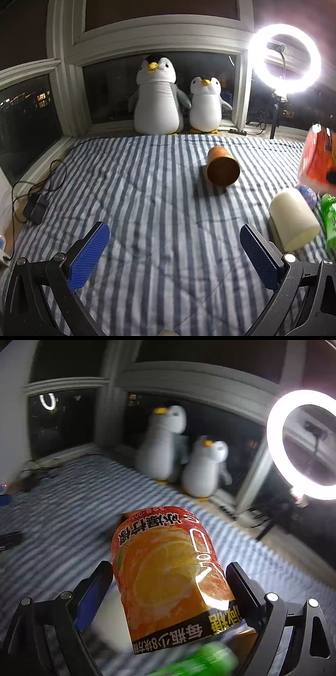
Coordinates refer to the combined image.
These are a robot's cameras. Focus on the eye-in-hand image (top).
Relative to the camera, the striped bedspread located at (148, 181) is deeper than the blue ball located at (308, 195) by 139 mm.
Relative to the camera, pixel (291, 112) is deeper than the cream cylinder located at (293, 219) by 397 mm.
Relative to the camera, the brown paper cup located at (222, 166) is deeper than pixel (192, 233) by 73 mm.
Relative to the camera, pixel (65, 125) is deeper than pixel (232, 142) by 105 mm.
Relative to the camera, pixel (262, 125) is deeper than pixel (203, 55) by 83 mm.
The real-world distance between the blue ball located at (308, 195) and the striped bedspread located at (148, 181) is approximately 358 mm.
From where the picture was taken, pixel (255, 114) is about 592 mm away.
